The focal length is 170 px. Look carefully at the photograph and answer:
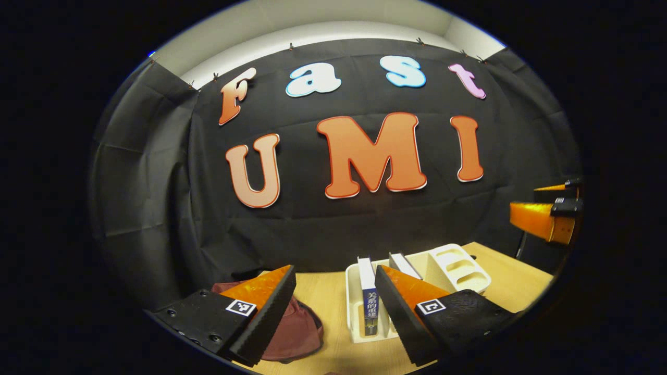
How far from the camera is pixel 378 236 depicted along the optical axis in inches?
25.19

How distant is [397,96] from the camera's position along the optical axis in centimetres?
52.5

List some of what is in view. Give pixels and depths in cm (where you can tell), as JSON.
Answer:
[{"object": "wooden counter", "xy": [328, 297], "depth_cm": 51.2}, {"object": "white bookshelf", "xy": [458, 268]}]

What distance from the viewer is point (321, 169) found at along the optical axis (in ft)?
1.976

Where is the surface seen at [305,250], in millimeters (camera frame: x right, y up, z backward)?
(-117, -301, -684)

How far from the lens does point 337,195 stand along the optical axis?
597 millimetres

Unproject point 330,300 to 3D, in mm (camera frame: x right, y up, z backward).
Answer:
(-8, -461, -485)

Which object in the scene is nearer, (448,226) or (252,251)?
(448,226)

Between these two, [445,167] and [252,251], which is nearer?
[445,167]

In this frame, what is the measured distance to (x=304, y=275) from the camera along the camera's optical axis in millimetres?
704

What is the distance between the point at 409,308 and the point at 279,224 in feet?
2.187

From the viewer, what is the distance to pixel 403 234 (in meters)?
0.627

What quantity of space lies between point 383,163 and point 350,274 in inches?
16.92

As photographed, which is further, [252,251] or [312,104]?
[252,251]

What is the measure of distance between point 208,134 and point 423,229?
3.818ft

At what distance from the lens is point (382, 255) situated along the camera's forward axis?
0.662 m

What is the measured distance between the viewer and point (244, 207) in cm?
69.0

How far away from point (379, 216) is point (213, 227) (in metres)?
0.804
